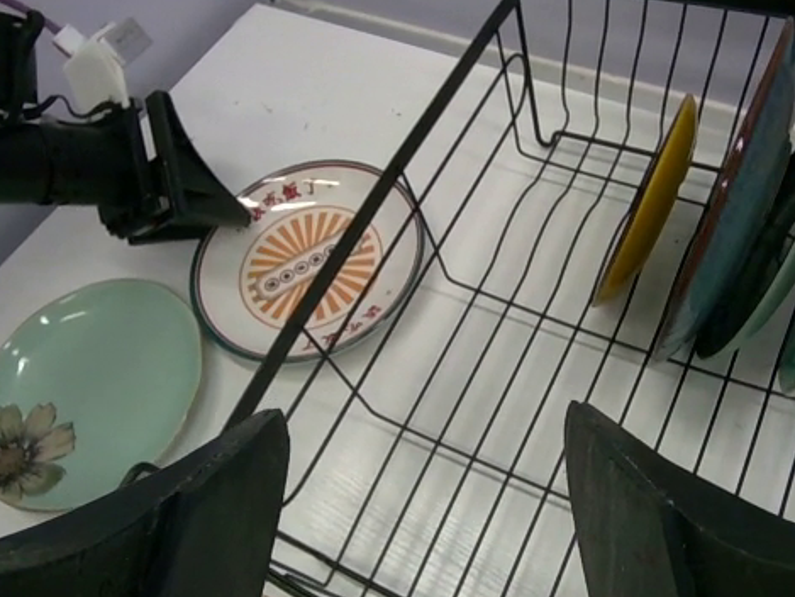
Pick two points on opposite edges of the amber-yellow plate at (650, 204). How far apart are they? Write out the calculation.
Actual span ~ 13.0 cm
Edges: (608, 303), (697, 107)
Span in the image = sqrt((697 - 608)**2 + (303 - 107)**2) = 215 px
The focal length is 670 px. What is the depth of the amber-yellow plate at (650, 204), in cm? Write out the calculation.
Depth = focal length * actual span / span in the image = 670 * 13.0 / 215 = 40.5 cm
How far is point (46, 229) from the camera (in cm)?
63.2
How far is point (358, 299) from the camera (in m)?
0.487
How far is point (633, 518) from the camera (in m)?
0.095
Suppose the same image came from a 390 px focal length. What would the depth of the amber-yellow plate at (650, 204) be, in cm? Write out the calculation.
Depth = focal length * actual span / span in the image = 390 * 13.0 / 215 = 23.6 cm
